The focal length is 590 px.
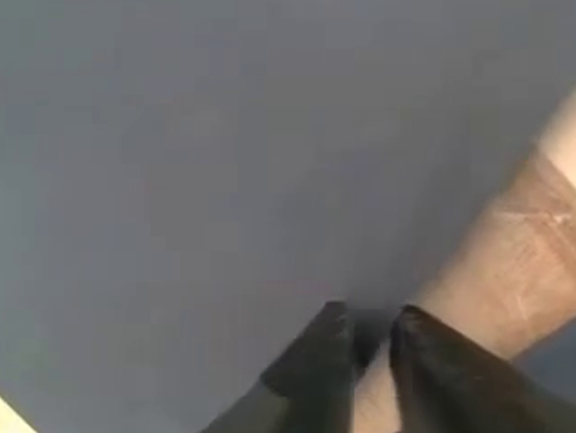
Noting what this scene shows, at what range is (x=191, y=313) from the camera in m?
0.116

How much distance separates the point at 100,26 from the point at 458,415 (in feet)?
0.341

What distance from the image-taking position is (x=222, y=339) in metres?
0.114

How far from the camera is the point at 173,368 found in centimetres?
11.7

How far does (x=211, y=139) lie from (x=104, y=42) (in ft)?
0.107

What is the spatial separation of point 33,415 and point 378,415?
77 millimetres

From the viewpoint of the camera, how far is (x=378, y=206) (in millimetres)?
104

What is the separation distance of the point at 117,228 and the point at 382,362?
0.200ft

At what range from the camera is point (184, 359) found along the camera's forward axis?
0.116 metres

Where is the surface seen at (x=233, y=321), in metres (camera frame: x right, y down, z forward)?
(-0.010, 0.020, 0.113)

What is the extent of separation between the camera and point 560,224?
0.092 m

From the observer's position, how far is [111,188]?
125 millimetres

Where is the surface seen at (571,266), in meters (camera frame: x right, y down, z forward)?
(0.045, 0.008, 0.091)

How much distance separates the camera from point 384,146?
0.104 meters

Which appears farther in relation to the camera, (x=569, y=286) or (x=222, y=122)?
(x=222, y=122)

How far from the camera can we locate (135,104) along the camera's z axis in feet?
0.405

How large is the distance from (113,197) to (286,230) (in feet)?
0.129

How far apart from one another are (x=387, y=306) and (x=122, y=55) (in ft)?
0.243

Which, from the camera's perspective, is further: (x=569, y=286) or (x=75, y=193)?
(x=75, y=193)

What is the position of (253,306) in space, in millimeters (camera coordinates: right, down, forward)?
(-6, 17, 112)
